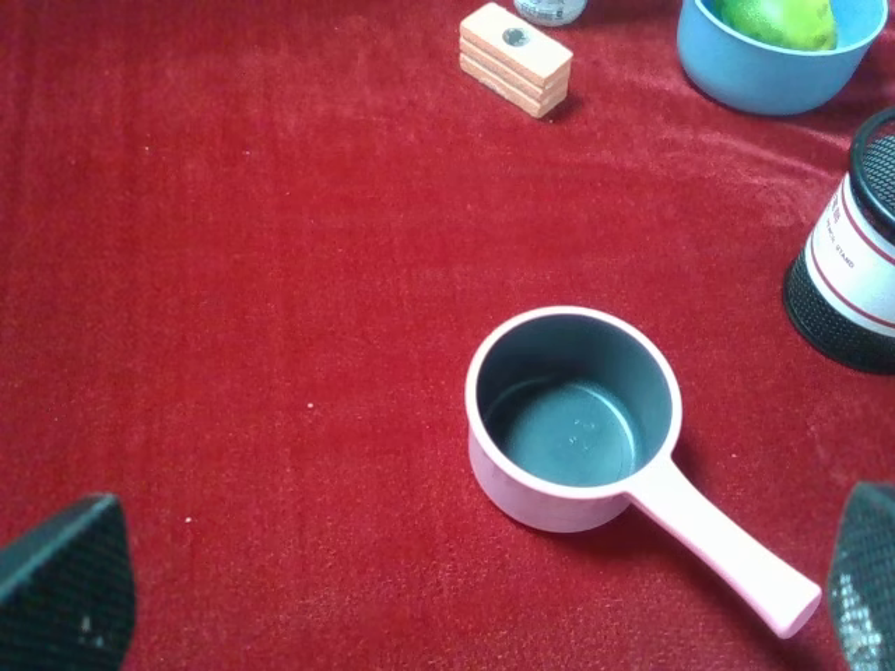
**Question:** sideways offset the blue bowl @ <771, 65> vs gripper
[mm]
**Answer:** 171 mm right

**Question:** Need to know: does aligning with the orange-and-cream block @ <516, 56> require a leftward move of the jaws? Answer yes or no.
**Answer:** no

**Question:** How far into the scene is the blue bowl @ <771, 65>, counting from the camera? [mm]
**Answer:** around 468 mm

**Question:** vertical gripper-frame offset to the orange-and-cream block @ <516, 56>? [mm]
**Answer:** 35 mm up

